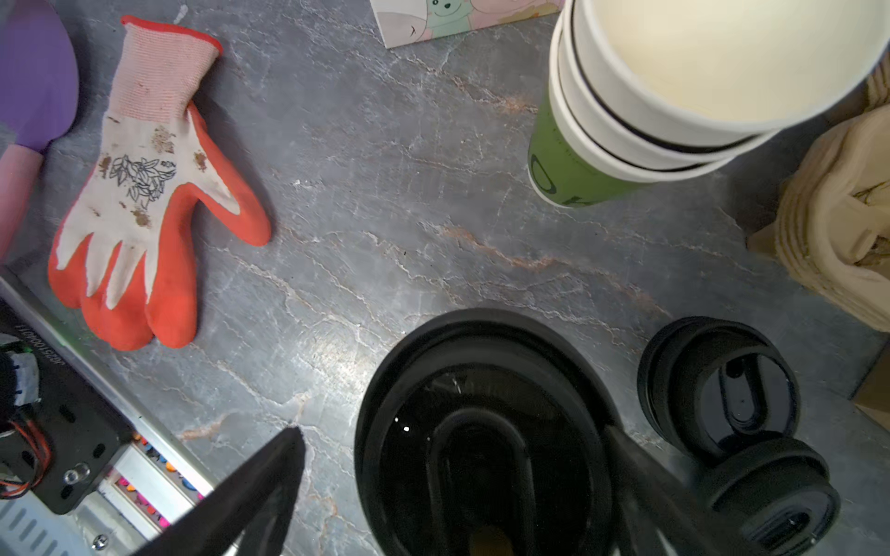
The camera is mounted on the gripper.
Prompt: fingers -> the glove: lateral, vertical, depth? (Unit: inches)
Response: left by 9 / up by 1 / forward by 6

Prompt: Along the gripper's pointing direction, how far is the fingertip plane from the lids? (Unit: inches) Leave out the unit.
Response: 3

Prompt: How far left/right must the TCP travel to sit in line with the lids? (Unit: inches)
Response: right by 6

